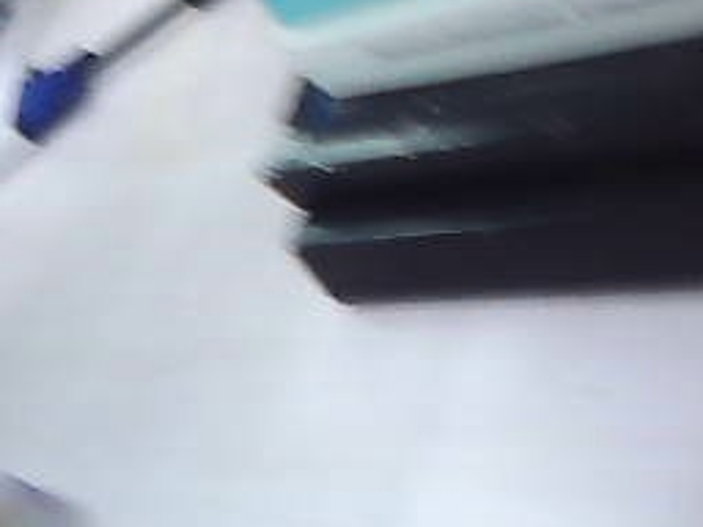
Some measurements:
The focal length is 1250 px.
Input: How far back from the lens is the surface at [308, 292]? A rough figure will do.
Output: 39 centimeters.
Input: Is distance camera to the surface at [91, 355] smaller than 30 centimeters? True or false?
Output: False.
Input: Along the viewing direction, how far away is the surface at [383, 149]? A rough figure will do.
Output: 32 centimeters.
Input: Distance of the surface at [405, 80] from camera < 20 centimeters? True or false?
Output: False.
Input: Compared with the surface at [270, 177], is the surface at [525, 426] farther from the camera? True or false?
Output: False.
